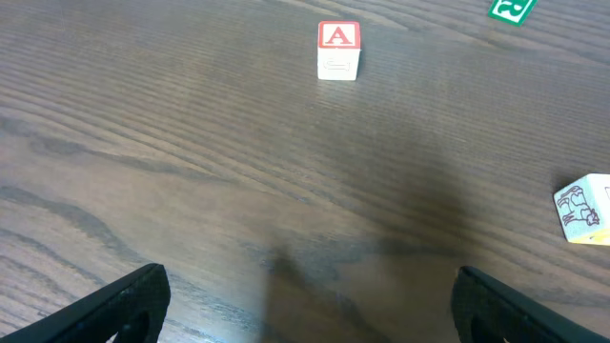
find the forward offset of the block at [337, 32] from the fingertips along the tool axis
6.8 inches

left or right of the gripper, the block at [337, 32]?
right

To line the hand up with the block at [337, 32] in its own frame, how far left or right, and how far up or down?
right 0.9 inches, up 2.5 inches

